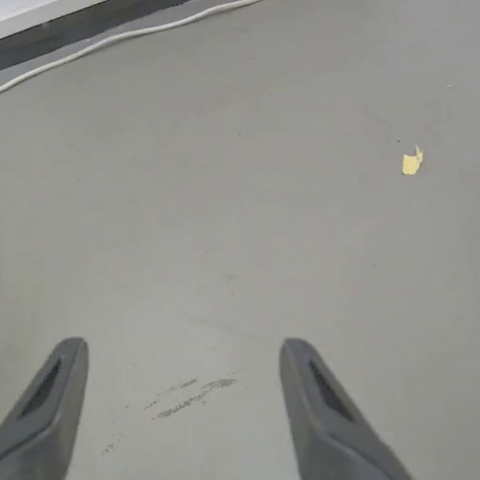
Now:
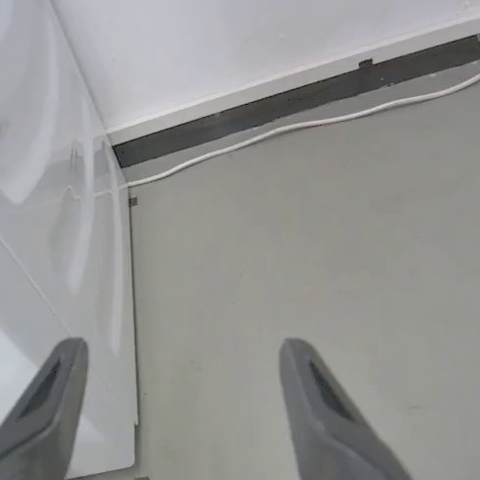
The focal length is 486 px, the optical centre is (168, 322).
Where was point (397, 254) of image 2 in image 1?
[218, 149]
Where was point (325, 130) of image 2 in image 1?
[153, 38]
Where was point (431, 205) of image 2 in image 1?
[247, 102]
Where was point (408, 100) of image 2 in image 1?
[228, 6]
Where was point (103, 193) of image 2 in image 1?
out of view
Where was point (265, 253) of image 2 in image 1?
[100, 159]
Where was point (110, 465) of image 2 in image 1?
out of view
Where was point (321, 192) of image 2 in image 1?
[150, 97]
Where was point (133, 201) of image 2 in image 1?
out of view
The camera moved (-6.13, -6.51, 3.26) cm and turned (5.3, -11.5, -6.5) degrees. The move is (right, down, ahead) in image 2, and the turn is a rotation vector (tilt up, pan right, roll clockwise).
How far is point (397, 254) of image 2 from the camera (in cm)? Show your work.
Same point in image 1: (218, 149)
Lens distortion: small
Without the rotation = (218, 149) rotated by (-5.3, 11.5, 6.5) degrees = (334, 204)
Parallax in x = 334 - 397 = -63 px
Pixels from centre = 334 - 168 = 166 px
Depth = (focal length * move right - pixels from centre * move ahead) / parallax = (486 * (-6.13) - 166 * 3.26) / (-63) = (-2979.18 - 541.16) / (-63) = -3520.34 / (-63) = 55.9 cm
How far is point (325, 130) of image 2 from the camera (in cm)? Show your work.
Same point in image 1: (153, 38)
Lens distortion: small
Without the rotation = (153, 38) rotated by (-5.3, 11.5, 6.5) degrees = (279, 96)
Parallax in x = 279 - 325 = -46 px
Pixels from centre = 279 - 168 = 111 px
Depth = (focal length * move right - pixels from centre * move ahead) / parallax = (486 * (-6.13) - 111 * 3.26) / (-46) = (-2979.18 - 361.86) / (-46) = -3341.04 / (-46) = 72.6 cm
